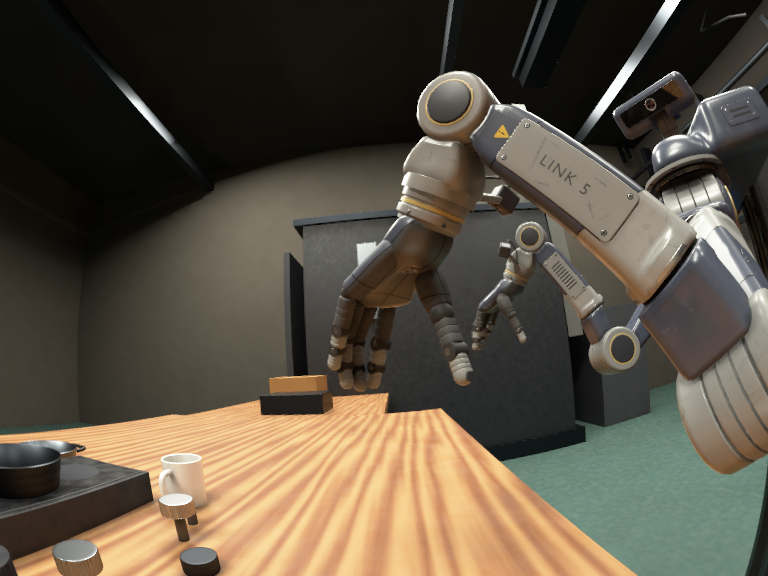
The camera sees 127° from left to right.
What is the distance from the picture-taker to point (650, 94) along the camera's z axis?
43.3cm

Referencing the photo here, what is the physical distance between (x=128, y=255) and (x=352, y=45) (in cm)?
571.7

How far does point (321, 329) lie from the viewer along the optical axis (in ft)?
11.483

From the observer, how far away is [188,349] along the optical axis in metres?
5.233

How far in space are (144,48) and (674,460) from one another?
278.26 inches

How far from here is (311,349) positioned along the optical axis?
3.457 meters

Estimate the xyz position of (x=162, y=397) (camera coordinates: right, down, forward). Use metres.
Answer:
(-3.914, 1.935, 5.051)

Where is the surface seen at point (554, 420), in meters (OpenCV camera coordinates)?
(1.818, 1.413, 3.205)

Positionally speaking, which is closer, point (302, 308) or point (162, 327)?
point (302, 308)

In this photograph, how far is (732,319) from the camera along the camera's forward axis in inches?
4.65

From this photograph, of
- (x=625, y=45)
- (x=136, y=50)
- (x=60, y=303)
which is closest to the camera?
(x=136, y=50)

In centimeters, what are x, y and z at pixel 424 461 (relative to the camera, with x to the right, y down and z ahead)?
(9.9, 42.5, 77.3)

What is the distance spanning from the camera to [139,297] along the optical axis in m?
5.469

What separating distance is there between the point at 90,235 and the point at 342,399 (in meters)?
7.259

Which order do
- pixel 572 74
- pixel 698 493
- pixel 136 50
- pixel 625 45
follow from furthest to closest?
pixel 572 74
pixel 625 45
pixel 136 50
pixel 698 493

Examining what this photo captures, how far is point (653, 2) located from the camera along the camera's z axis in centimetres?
240.5

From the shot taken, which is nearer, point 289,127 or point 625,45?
point 625,45

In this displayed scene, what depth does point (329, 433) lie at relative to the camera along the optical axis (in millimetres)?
1237

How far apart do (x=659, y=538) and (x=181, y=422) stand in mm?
2522

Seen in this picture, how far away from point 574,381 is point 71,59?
8.321 m

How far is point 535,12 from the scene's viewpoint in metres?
2.425

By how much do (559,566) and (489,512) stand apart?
19.0 centimetres

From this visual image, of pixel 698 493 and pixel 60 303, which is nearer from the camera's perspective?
pixel 698 493
